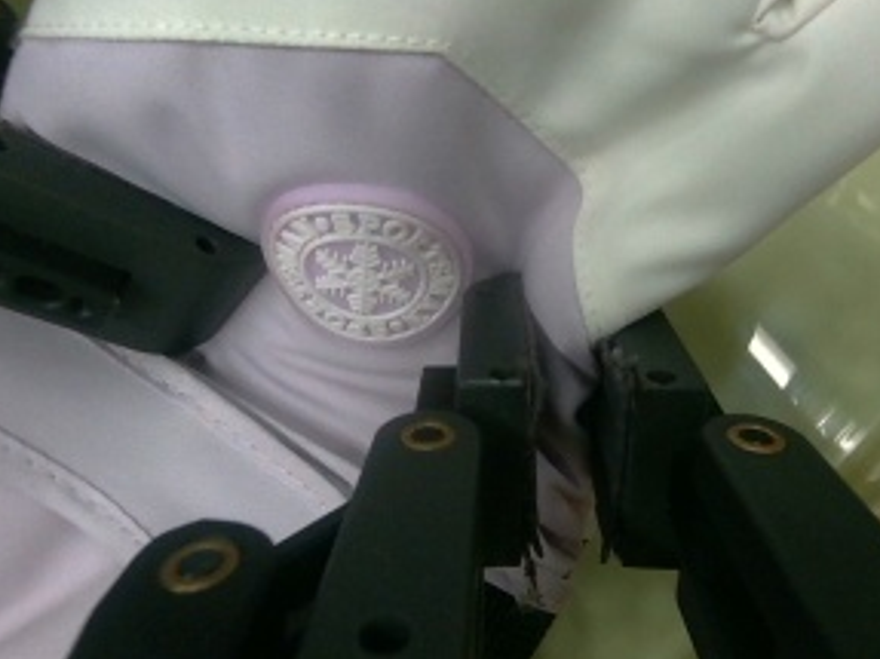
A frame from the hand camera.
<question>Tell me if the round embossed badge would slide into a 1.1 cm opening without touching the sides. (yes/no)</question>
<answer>No</answer>
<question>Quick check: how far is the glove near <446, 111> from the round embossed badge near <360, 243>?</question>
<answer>Around 2.1 cm</answer>
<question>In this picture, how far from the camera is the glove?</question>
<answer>Around 8.0 cm</answer>
